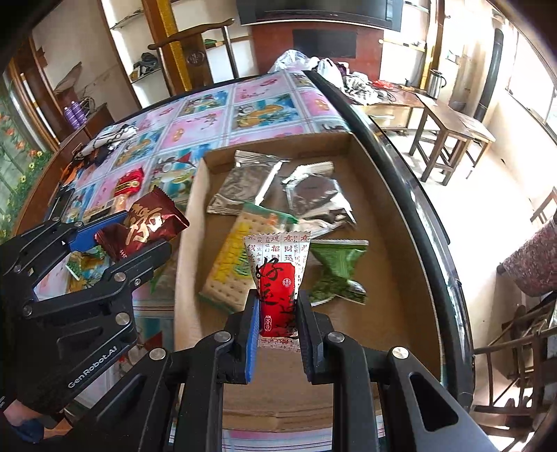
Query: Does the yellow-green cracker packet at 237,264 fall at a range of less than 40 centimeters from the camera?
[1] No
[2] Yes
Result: [2] Yes
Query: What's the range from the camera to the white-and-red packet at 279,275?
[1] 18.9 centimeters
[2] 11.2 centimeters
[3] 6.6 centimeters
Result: [2] 11.2 centimeters
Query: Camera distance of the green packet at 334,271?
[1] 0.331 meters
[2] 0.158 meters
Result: [2] 0.158 meters
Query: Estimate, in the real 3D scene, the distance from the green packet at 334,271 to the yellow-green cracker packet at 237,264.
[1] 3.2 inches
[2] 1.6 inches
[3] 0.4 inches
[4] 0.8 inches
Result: [1] 3.2 inches
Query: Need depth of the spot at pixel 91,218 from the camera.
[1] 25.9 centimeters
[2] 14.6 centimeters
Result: [1] 25.9 centimeters
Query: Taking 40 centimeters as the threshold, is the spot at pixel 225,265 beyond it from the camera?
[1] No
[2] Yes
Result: [1] No
